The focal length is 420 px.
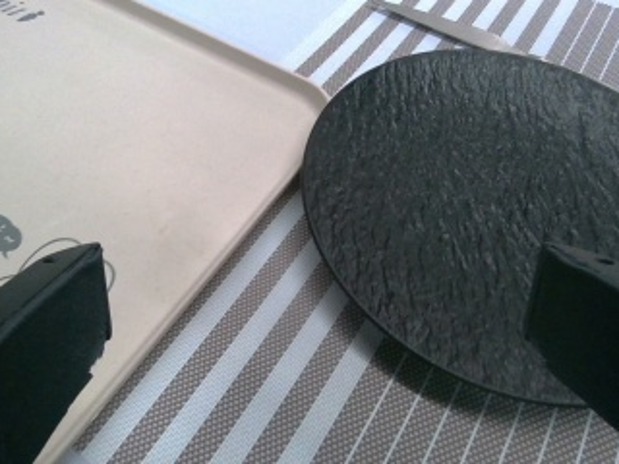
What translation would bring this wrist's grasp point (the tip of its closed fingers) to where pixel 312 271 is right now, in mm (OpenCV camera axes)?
(1, 14, 103)

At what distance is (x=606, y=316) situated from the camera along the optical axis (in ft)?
0.248

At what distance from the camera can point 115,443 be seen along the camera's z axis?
0.556 ft

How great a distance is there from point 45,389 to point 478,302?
0.180m

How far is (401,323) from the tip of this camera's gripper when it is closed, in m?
0.088

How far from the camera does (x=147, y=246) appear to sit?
0.215 meters

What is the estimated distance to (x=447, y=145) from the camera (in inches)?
9.69

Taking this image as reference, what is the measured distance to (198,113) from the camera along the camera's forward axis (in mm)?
263

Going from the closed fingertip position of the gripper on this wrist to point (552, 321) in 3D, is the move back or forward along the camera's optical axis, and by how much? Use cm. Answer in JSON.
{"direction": "back", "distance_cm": 2.5}

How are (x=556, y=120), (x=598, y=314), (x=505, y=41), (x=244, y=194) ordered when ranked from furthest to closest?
(x=505, y=41) > (x=556, y=120) > (x=244, y=194) > (x=598, y=314)

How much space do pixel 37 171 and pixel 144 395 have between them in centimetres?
14.8

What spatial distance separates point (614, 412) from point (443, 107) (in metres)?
0.213

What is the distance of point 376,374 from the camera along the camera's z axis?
0.193 m

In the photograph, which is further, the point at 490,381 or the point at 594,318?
the point at 490,381

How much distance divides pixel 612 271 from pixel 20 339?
0.099m

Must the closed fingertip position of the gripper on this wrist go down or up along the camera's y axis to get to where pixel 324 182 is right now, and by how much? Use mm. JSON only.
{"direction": "up", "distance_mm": 32}

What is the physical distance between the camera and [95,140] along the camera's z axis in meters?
0.248

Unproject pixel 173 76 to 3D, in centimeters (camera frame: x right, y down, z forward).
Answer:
(-9.3, -10.6, 27.7)

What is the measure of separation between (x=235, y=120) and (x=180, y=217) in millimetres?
76

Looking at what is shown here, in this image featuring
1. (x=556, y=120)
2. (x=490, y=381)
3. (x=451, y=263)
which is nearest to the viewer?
(x=490, y=381)

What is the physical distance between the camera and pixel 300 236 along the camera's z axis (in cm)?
22.5

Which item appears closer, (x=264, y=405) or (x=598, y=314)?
(x=598, y=314)

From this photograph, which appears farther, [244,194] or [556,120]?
[556,120]

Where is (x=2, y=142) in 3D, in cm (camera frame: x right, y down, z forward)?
(-18.8, -5.5, 24.2)

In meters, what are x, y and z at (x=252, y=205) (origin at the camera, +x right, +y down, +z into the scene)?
(-0.032, -0.014, 0.231)

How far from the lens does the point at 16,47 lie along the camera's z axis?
28.3cm

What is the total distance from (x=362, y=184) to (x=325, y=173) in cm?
2.0
